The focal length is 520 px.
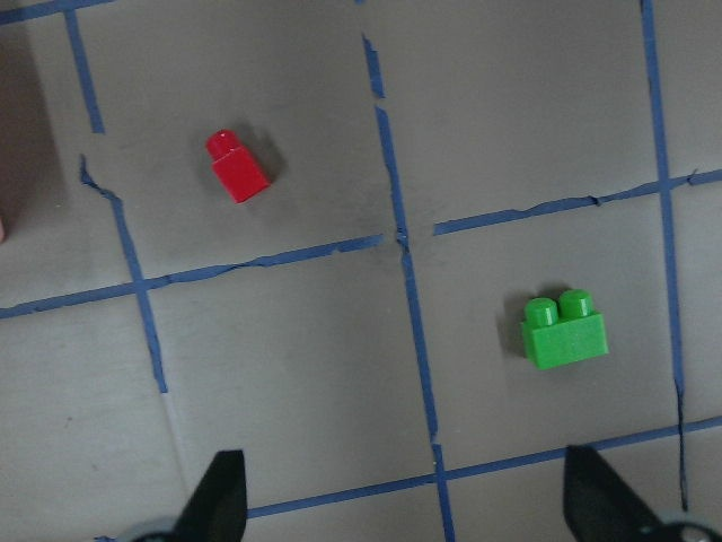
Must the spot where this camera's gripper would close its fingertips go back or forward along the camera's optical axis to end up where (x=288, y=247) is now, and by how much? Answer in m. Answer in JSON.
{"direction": "forward", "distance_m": 0.305}

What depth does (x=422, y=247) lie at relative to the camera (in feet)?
1.541

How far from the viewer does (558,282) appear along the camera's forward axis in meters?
0.480

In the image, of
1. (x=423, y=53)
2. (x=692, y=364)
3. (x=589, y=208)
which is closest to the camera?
(x=423, y=53)

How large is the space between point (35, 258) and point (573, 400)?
50.8 centimetres

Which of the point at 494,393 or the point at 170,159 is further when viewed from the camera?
the point at 494,393

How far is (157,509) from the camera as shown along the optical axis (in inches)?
19.89

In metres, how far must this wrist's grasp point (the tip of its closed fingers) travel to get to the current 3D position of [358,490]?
0.382

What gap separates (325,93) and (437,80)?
0.312 feet

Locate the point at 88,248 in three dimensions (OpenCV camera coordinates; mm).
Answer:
(-240, -19, 459)

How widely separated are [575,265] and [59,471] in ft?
1.705

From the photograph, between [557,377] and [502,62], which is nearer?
[502,62]

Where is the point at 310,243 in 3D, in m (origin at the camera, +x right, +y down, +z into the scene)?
(-0.047, -0.025, 0.465)

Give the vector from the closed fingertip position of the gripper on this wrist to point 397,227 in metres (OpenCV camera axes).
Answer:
(0.019, -0.096, 0.305)

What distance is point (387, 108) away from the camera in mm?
447

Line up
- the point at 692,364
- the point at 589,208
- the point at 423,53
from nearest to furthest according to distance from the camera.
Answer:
the point at 423,53, the point at 589,208, the point at 692,364

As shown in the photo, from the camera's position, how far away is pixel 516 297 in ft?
1.578

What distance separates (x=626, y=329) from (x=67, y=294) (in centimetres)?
51.1

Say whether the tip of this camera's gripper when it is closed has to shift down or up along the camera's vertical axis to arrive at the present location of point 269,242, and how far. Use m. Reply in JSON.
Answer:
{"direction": "up", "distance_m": 0.083}

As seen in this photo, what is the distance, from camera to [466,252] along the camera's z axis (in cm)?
47.2

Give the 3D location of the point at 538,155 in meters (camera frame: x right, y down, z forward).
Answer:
(0.153, -0.101, 0.459)

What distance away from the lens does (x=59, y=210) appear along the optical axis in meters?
0.452

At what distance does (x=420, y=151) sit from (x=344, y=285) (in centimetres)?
13.5

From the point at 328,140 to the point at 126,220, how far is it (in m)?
0.189

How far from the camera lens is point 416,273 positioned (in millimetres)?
474

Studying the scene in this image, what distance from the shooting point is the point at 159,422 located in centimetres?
49.0

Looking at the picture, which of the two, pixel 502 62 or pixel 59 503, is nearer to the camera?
pixel 502 62
